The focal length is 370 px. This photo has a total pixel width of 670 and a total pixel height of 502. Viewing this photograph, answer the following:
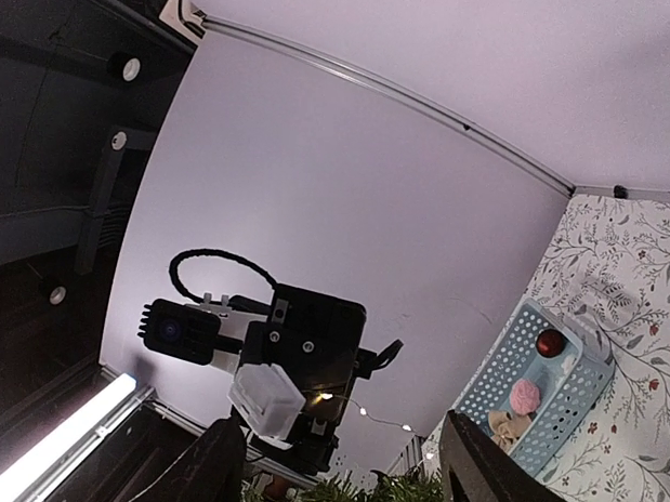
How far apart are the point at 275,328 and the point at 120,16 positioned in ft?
7.837

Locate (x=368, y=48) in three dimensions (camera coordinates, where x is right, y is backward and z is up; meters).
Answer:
(0.061, -0.597, 0.367)

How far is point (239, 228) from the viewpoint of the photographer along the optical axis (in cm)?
83.7

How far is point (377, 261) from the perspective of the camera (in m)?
0.822

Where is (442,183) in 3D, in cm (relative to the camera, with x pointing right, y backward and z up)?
(23.5, -77.7, 14.8)

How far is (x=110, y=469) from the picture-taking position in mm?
3363

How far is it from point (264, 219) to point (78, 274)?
9.459ft

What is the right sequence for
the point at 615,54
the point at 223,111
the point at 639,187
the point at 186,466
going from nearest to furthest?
1. the point at 186,466
2. the point at 615,54
3. the point at 639,187
4. the point at 223,111

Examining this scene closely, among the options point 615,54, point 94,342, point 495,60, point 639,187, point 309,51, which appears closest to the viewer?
point 615,54

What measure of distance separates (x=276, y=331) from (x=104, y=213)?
121.68 inches

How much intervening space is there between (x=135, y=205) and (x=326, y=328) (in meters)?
0.822

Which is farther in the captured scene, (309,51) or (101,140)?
(101,140)

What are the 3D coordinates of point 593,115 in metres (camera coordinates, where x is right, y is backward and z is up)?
(0.340, -0.379, 0.177)

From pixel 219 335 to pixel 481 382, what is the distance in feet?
1.727

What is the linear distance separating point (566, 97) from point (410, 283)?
0.533m

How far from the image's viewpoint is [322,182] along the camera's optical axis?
801 mm

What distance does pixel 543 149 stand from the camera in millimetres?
621

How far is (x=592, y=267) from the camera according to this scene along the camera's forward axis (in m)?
0.527

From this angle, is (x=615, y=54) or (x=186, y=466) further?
(x=615, y=54)

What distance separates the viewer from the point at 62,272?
8.812ft

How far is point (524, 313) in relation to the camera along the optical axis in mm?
565

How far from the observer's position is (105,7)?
58.90 inches

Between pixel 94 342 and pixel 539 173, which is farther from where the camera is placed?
pixel 94 342
